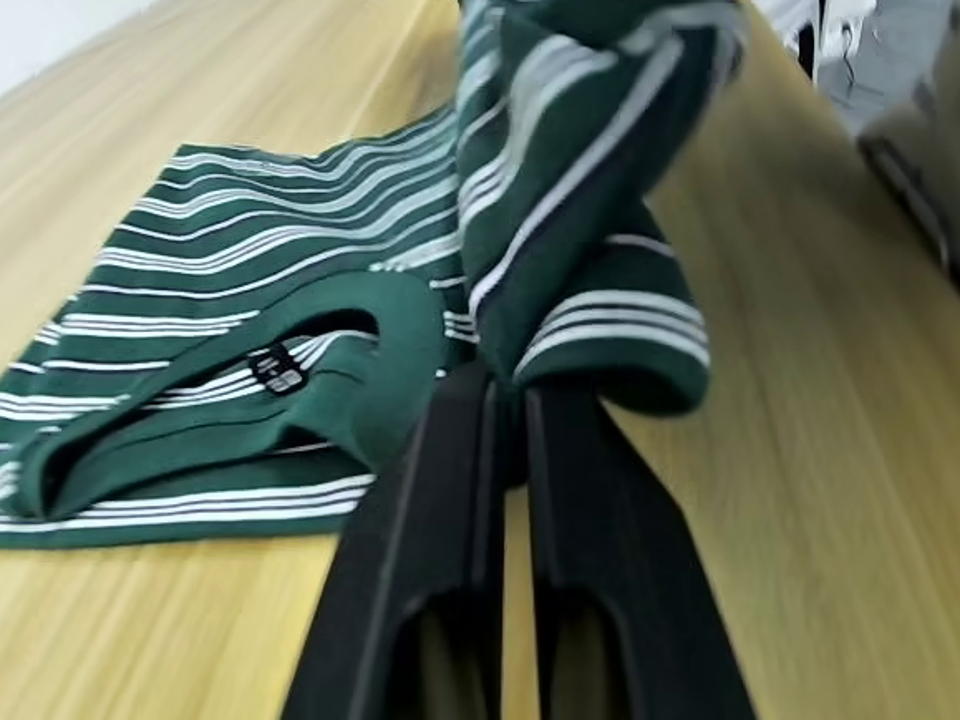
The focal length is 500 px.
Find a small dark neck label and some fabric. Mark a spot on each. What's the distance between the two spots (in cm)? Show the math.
Small dark neck label: at (272, 367), depth ≈ 18.4 cm
Fabric: at (96, 453), depth ≈ 18.4 cm
Difference across the image ≈ 7.2 cm
Depth difference = 18.4 - 18.4 = 0.0 cm
Straight-line distance = √(difference across the image² + depth difference²) = √(7.2² + 0.0²) = 7.2 cm
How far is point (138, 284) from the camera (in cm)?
24.0
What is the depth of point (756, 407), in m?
0.143
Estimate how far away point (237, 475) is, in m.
0.162
